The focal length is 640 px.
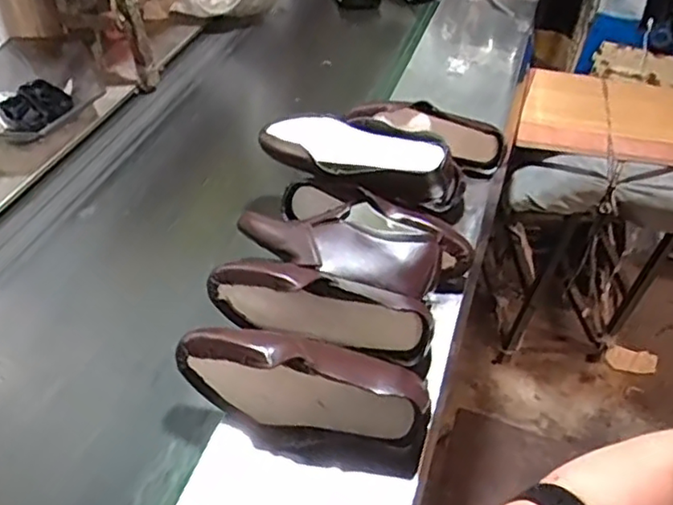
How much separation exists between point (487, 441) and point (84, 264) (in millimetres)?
1099

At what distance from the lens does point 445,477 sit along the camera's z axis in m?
1.58

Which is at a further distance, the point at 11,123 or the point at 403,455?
the point at 11,123

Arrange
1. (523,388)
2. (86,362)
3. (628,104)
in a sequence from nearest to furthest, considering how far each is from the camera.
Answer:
(86,362), (628,104), (523,388)

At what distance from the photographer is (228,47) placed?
1.46m

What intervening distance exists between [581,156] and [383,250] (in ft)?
1.91

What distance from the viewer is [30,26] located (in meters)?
1.23

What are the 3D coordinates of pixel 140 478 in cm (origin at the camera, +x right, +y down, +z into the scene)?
(-22.0, 25.4, 72.4)

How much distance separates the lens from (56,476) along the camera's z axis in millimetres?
745

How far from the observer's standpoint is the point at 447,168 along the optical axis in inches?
37.98

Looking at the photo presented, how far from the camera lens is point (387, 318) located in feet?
2.65

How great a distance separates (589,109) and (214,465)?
1009 mm

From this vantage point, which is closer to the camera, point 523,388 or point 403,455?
point 403,455

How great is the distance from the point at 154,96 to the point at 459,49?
0.73 meters

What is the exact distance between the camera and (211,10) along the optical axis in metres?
1.42

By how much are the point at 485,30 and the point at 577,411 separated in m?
0.97

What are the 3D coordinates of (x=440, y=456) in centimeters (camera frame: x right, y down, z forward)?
(26.0, 51.1, 161.5)

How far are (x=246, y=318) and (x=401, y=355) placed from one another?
0.667ft

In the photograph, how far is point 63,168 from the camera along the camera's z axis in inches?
45.46

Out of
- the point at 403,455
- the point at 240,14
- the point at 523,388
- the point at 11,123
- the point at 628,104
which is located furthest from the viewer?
the point at 523,388

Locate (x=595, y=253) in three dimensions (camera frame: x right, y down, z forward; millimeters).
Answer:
(656, 3, 1632)

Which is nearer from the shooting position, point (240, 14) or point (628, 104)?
point (628, 104)

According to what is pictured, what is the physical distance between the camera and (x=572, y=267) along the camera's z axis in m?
1.72
